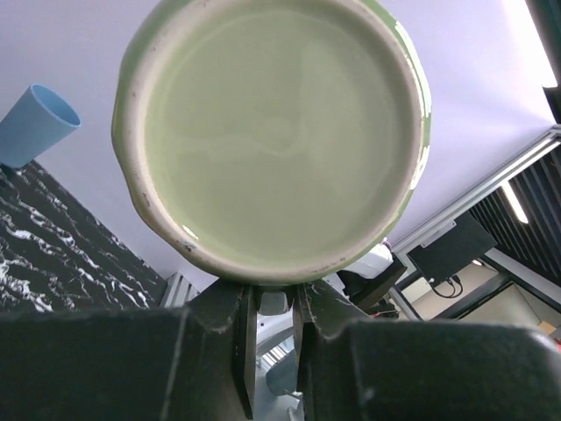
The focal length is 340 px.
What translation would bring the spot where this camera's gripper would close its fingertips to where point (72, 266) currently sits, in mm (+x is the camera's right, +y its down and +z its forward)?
(-331, 64, 388)

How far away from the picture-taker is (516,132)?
2.585 feet

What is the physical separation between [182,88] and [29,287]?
494 mm

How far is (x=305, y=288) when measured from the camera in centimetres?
10.0

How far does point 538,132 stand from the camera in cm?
79.4

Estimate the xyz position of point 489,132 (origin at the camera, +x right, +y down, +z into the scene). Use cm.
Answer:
(47.9, -18.8, 78.0)

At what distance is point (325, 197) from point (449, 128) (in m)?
0.788

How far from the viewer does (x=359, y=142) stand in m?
0.092

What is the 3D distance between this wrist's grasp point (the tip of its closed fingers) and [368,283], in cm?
43.1

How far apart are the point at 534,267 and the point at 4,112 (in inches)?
177.12

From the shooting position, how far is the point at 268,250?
0.316 feet

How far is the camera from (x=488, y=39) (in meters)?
0.709

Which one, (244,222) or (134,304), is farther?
(134,304)

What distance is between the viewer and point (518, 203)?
329.5 centimetres

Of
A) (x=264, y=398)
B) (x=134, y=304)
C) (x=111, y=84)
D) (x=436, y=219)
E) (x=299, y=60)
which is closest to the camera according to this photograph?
(x=299, y=60)

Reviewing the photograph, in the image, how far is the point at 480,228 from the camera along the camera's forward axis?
0.930m

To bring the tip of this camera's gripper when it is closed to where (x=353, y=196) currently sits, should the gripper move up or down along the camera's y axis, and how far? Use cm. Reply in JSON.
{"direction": "up", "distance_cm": 2.4}

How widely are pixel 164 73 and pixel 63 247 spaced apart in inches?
22.74

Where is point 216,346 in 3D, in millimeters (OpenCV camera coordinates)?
(-9, 19, 48)

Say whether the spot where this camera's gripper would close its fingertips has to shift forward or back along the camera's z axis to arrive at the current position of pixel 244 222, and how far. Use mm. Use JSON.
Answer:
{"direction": "back", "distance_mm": 55}

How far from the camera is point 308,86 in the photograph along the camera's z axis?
0.087 metres

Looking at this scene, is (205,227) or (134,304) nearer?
(205,227)

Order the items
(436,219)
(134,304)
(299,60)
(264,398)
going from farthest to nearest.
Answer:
(436,219) > (264,398) > (134,304) > (299,60)

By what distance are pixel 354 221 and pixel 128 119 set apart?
0.064 metres

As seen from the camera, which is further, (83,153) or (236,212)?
(83,153)

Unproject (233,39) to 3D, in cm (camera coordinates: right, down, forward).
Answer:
(-1.2, -4.2, 8.2)

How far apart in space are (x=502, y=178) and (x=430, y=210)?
0.593 feet
